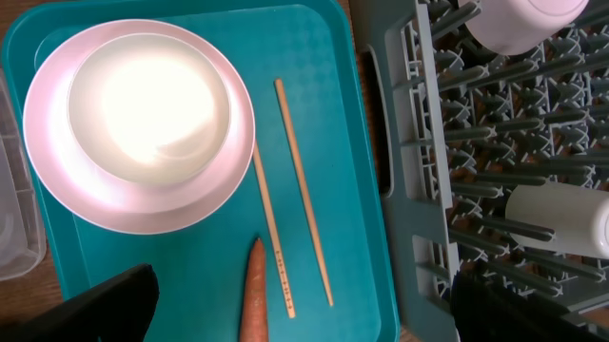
Which edge of the carrot, right or left as the camera sees it, should a person grab to hold it at the end farthest from the gripper?
Options: right | left
Answer: left
What sign is the white bowl near (148, 104)'s horizontal offset from centre if rightward counts as positive, negative or positive?
Options: positive | negative
Answer: negative
